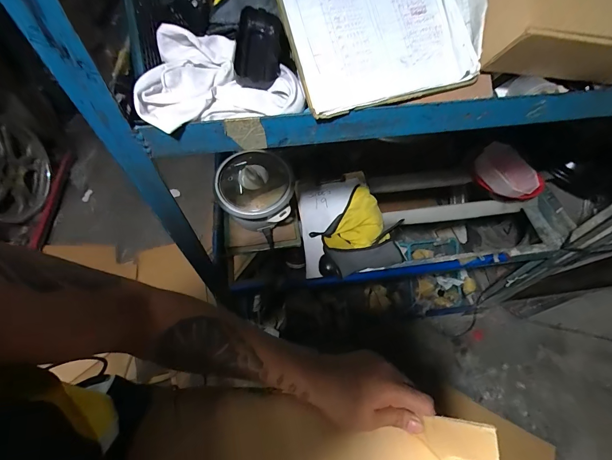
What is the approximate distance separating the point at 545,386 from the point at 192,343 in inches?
65.89

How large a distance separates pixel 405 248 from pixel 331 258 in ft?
2.109

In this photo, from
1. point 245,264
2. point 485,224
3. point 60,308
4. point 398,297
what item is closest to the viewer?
point 60,308

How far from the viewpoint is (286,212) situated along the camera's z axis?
81.5 centimetres

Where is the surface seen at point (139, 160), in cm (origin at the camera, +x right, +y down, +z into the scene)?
(-21.1, -8.8, 39.3)

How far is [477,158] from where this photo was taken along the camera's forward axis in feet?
3.292

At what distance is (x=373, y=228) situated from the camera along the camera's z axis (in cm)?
86.4

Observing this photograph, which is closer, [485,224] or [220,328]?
[220,328]

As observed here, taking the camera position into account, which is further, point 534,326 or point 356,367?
point 534,326

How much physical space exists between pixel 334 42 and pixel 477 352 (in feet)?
5.314

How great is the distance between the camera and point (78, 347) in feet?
0.971

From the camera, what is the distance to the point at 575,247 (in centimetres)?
92.4

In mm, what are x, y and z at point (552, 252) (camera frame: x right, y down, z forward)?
(737, 68, 949)

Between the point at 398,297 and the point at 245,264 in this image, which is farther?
the point at 398,297

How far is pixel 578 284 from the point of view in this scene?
1.474 meters

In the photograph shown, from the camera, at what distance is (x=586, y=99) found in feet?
1.366

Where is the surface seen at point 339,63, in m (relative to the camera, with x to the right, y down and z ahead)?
(0.040, -0.197, 0.366)

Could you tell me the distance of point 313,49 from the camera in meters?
0.360

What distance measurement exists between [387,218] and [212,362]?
712mm

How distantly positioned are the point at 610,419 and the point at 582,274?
1.985 ft

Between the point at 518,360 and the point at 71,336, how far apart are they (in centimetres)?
175.4

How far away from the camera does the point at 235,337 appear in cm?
36.9

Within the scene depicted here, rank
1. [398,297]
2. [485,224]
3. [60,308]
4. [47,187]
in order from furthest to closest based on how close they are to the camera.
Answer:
[47,187], [485,224], [398,297], [60,308]
